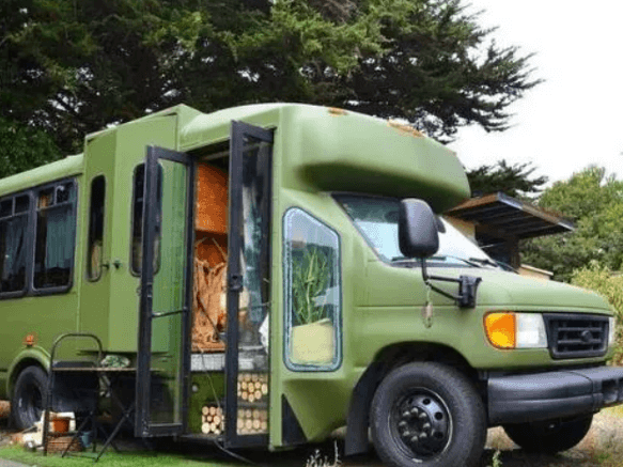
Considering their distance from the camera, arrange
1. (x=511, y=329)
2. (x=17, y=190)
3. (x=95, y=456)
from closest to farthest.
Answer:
1. (x=511, y=329)
2. (x=95, y=456)
3. (x=17, y=190)

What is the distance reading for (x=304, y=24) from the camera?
16.5m

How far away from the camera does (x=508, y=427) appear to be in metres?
7.74

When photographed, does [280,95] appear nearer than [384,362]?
No

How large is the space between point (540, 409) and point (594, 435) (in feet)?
11.5

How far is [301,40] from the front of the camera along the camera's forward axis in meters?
16.7

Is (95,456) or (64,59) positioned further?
(64,59)

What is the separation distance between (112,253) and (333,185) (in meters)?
2.29

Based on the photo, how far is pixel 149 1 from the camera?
16.6 m

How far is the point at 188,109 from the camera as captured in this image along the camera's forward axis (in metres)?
7.83

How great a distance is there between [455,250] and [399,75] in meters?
14.2

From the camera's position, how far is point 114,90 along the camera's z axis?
1674 cm

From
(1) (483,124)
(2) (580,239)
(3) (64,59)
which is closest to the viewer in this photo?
(3) (64,59)

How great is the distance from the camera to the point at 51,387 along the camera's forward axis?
799 centimetres

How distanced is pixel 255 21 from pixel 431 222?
12.1 m

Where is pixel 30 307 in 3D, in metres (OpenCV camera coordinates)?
(-3.00, 0.79, 9.29)

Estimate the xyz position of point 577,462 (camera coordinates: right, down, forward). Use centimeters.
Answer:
(221, 191, 744)

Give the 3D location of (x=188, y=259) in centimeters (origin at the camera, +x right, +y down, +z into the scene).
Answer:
(-104, 22, 740)

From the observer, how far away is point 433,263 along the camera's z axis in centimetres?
666

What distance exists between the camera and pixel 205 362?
23.9ft

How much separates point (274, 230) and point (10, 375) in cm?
430

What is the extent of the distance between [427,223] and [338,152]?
111 cm

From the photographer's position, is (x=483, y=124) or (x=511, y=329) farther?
(x=483, y=124)
